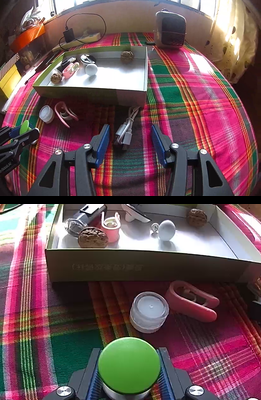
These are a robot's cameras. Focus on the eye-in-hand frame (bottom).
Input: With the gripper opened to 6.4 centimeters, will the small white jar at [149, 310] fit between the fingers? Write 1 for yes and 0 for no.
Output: 1
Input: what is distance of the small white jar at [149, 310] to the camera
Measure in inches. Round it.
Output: 5 inches, roughly.
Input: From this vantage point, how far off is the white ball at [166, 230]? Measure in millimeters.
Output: Roughly 217 millimeters.
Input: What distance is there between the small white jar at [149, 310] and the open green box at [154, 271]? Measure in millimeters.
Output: Estimated: 48 millimeters.
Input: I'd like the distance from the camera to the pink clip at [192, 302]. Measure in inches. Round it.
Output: Approximately 6 inches.
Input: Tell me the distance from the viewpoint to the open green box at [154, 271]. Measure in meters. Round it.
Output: The camera is 0.17 meters from the open green box at [154, 271].
